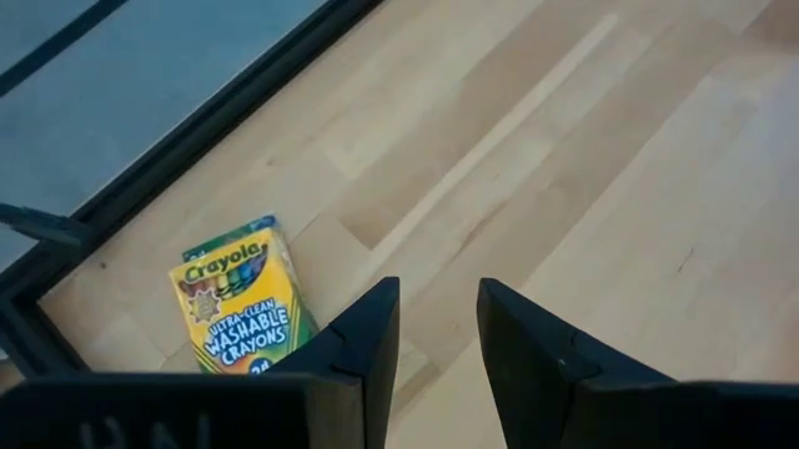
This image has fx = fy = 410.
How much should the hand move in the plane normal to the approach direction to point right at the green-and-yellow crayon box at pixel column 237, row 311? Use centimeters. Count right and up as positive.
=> -11.3, -7.8
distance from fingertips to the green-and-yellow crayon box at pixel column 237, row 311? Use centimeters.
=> 18.3
